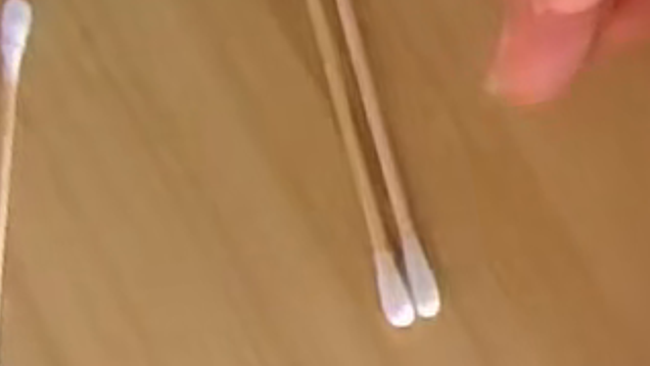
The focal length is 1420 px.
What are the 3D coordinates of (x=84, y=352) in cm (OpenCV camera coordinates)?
(-3.9, 2.7, 23.4)

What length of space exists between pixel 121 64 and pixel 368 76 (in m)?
0.042

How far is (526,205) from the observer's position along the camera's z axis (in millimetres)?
235

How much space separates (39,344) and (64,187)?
2.6 centimetres

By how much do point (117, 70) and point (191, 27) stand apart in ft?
0.047

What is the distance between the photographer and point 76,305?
0.235m

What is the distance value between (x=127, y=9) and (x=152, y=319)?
0.053 m

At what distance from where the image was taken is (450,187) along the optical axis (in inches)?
9.27

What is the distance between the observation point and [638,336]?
0.763 feet

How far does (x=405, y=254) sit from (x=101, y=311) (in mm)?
50

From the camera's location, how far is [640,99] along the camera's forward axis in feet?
0.769

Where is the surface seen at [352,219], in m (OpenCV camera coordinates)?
(0.005, 0.006, 0.236)

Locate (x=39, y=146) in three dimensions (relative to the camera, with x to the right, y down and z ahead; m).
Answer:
(-0.048, -0.006, 0.240)

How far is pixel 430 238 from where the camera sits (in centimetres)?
23.4

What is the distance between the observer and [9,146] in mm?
240

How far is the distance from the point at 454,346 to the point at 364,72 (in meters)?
0.048

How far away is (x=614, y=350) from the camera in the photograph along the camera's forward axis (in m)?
0.232

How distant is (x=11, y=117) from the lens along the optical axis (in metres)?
0.241
